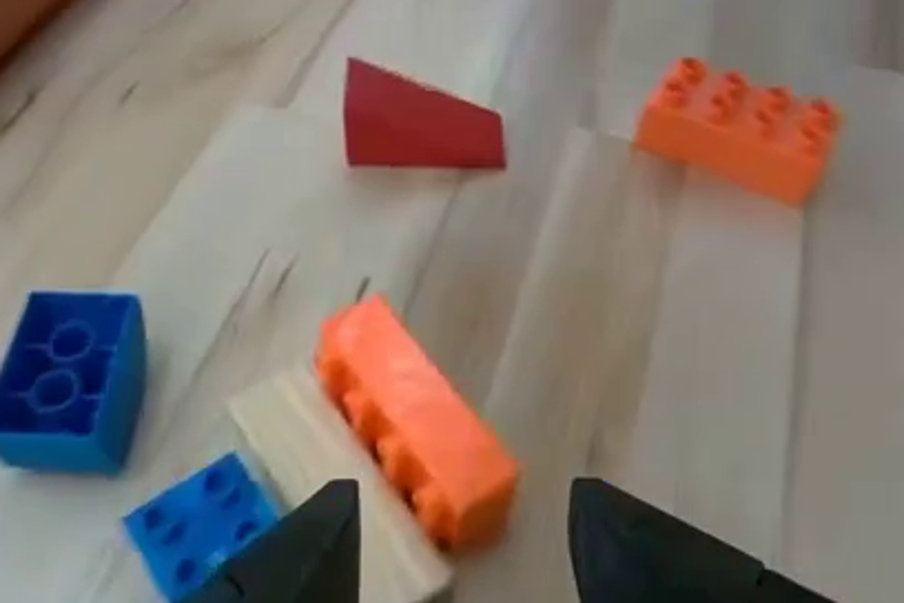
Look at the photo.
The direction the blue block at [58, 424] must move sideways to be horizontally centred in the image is right.
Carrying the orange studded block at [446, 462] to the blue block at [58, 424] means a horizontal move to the left in the frame.
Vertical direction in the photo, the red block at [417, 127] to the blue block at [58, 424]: down.
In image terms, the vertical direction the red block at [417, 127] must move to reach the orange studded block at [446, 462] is down.
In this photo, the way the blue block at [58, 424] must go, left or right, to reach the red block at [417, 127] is right.
